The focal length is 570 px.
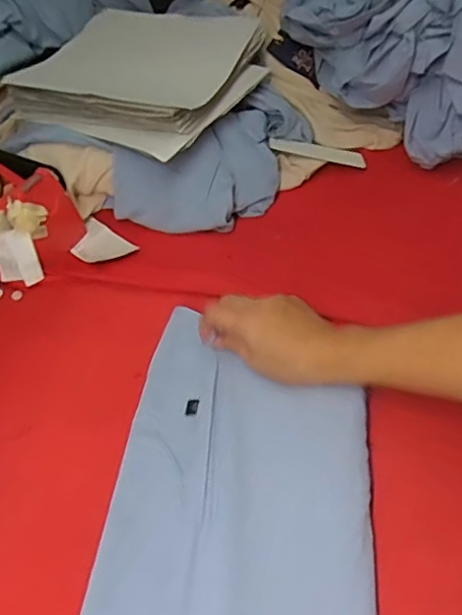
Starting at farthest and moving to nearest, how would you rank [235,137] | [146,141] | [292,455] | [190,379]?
[235,137]
[146,141]
[190,379]
[292,455]

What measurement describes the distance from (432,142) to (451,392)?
0.36 meters

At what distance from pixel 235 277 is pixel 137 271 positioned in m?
0.11

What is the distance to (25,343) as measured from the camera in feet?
1.90

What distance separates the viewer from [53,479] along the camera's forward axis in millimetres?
474

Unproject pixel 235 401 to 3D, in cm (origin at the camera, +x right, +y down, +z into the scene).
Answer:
(0.4, 8.0, 49.4)

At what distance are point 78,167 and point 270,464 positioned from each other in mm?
396

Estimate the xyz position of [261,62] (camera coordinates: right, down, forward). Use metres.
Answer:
(0.040, -0.320, 0.741)

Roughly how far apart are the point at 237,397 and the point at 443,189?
360mm

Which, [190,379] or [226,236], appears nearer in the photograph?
[190,379]

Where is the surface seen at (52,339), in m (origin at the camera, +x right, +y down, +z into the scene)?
(-0.175, 0.031, 0.571)

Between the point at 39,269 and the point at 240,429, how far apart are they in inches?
11.44

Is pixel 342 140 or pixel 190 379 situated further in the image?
pixel 342 140

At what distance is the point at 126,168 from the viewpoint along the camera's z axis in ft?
2.11

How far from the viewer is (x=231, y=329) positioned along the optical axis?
49.4 centimetres

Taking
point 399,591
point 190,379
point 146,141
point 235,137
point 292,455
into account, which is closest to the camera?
point 399,591

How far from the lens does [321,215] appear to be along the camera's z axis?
63.5 cm

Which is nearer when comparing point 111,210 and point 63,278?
point 63,278

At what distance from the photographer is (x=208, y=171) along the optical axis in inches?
25.71

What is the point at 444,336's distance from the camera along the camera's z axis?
399 millimetres

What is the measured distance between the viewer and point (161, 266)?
617 millimetres

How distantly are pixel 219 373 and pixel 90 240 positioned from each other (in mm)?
264

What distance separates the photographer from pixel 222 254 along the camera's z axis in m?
0.62
